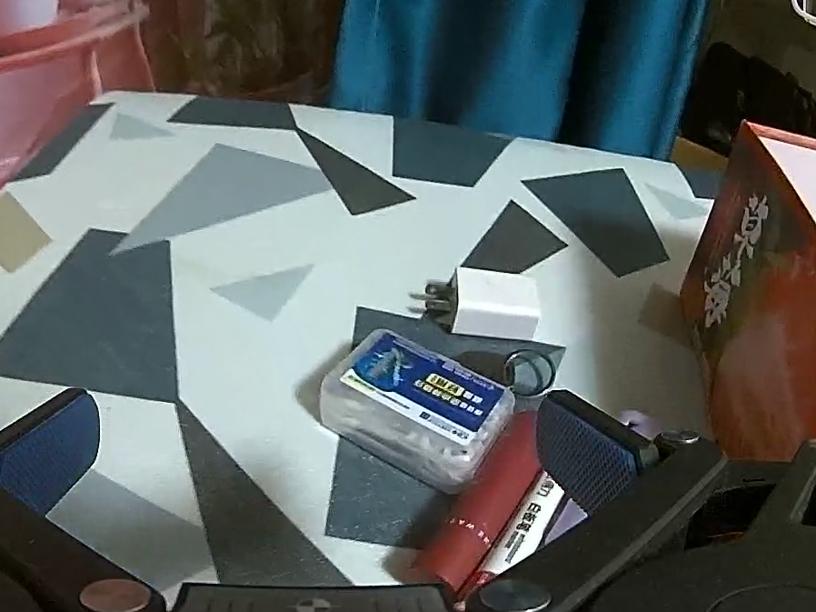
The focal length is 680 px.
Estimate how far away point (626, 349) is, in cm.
35.4
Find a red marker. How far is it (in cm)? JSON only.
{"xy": [477, 518], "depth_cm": 24.4}
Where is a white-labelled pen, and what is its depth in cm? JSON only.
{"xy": [532, 518], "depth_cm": 24.4}
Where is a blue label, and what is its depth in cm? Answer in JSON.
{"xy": [416, 420], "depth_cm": 27.7}
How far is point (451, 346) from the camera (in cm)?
35.0
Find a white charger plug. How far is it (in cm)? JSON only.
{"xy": [498, 306], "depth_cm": 34.7}
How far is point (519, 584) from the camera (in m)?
0.06
